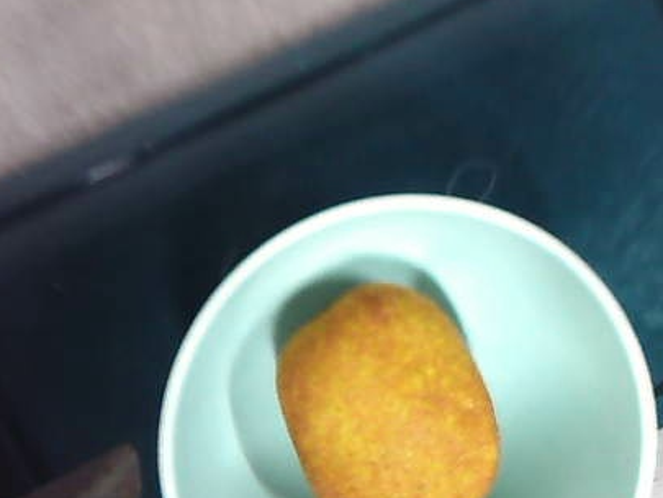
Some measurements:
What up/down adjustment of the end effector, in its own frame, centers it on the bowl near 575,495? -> down by 5.8cm
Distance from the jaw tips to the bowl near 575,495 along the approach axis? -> approx. 7.0cm
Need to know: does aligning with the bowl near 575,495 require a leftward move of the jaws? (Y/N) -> N
